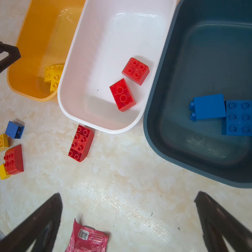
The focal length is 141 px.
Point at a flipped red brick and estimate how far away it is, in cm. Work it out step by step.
Pixel: (122, 95)
Edges: (116, 82), (128, 109)
Size in pixels = √((128 − 116)² + (109 − 82)²) = 30 px
Physical size ≈ 5.2 cm
Depth = focal length × physical size ÷ size in pixels = 141 × 5.2 ÷ 30 = 24.4 cm
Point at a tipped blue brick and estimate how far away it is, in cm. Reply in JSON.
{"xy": [209, 107], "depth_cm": 20.2}
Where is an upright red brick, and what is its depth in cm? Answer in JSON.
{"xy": [135, 70], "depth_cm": 26.2}
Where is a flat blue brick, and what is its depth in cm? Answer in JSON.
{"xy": [238, 117], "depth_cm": 20.0}
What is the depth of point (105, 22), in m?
0.304
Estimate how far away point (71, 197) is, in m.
0.295
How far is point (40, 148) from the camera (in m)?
0.338
